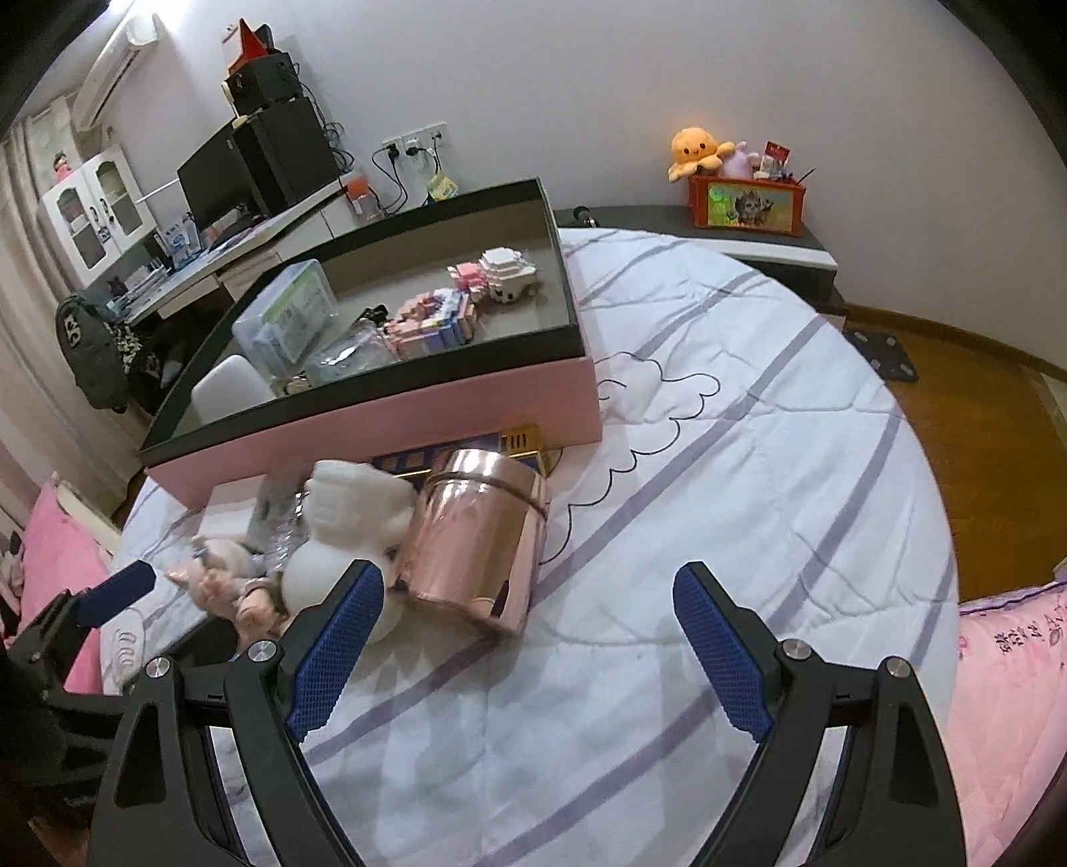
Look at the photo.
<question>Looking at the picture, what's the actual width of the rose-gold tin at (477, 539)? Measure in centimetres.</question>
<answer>4.2 centimetres.</answer>
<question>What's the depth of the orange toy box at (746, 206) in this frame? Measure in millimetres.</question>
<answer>832 millimetres.</answer>
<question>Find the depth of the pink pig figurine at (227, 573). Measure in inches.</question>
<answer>5.4 inches.</answer>
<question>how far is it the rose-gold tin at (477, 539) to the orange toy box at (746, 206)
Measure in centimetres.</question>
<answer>116.6 centimetres.</answer>
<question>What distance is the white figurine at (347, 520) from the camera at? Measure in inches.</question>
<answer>5.0 inches.</answer>
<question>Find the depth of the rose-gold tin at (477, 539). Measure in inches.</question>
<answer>4.6 inches.</answer>
